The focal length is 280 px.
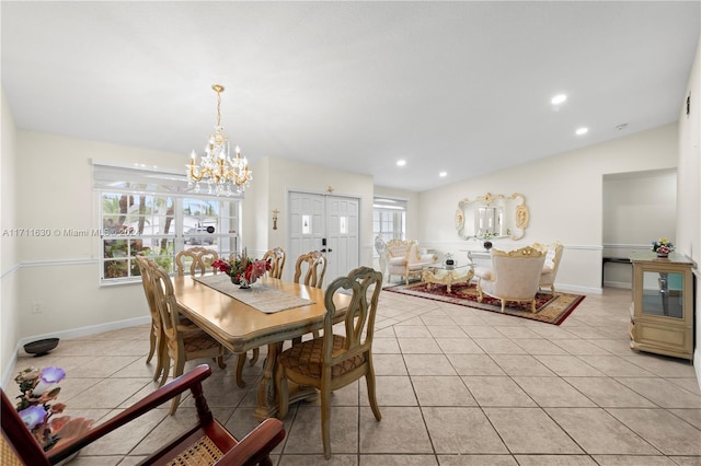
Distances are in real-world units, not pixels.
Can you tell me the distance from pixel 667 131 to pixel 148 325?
8.35 metres

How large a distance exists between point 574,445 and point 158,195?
476cm

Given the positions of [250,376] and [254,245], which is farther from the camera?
[254,245]

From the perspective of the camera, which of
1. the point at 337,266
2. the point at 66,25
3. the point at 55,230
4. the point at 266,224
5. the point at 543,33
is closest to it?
the point at 66,25

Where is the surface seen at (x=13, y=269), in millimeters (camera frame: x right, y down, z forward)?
(-3180, 346, 2625)

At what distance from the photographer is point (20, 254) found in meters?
2.88

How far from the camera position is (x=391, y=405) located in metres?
1.98

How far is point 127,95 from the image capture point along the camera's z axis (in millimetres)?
2549

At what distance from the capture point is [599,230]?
5.18 m

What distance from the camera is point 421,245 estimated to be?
8.02m

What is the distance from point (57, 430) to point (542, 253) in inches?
189

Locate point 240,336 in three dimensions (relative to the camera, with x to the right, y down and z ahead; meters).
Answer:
(-0.55, 0.52, 1.39)

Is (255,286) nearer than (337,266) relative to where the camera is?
Yes

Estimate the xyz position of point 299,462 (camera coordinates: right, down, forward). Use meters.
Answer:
(-0.28, 1.24, 1.50)

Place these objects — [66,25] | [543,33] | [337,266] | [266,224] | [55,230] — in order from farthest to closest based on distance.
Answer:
[337,266] → [266,224] → [55,230] → [543,33] → [66,25]

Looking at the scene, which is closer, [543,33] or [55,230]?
[543,33]

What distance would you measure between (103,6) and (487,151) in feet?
17.4

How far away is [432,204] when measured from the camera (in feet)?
25.5

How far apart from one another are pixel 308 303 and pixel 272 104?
215cm

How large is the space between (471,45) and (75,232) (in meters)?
4.54

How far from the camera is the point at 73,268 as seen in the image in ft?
10.5

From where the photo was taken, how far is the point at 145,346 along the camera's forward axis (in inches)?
117

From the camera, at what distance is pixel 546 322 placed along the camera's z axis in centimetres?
367
